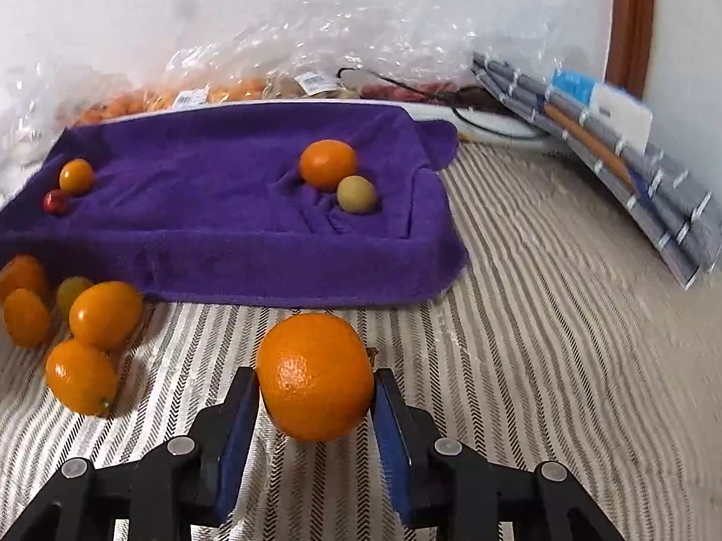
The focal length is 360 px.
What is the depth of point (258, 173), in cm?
26.5
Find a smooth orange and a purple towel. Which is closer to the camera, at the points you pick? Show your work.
Smooth orange: at (312, 362), depth ≈ 10.4 cm
Purple towel: at (197, 208), depth ≈ 23.8 cm
Depths: 10.4 < 23.8
Closer to the camera: smooth orange
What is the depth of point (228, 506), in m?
0.07
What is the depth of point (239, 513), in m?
0.11
